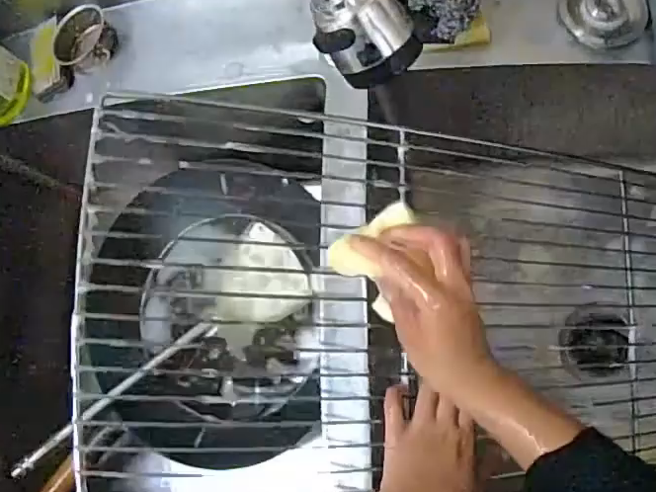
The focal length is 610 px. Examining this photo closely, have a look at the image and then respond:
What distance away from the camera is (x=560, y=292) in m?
0.77

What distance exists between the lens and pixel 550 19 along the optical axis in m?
0.52

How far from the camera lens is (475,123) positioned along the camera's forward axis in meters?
0.77

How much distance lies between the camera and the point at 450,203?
2.667ft

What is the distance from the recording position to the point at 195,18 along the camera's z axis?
614mm

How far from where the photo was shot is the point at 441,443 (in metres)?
0.46

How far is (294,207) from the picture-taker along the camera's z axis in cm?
83.8

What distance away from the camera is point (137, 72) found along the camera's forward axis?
63.5cm
